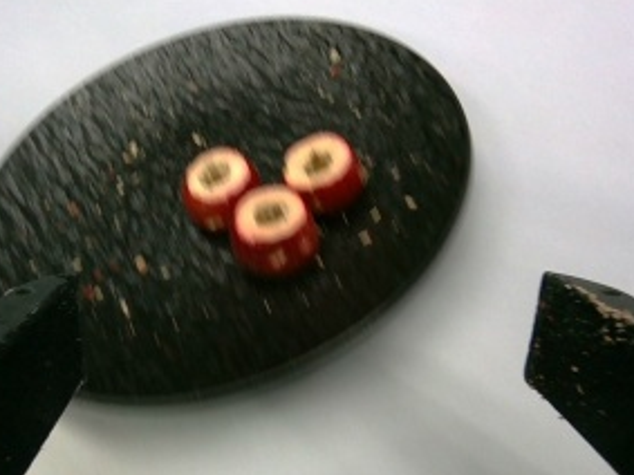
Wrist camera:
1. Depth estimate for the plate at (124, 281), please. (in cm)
18.1
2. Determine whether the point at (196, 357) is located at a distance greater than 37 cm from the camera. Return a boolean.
False
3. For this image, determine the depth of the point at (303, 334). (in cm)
14.7
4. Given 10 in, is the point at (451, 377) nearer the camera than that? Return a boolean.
True
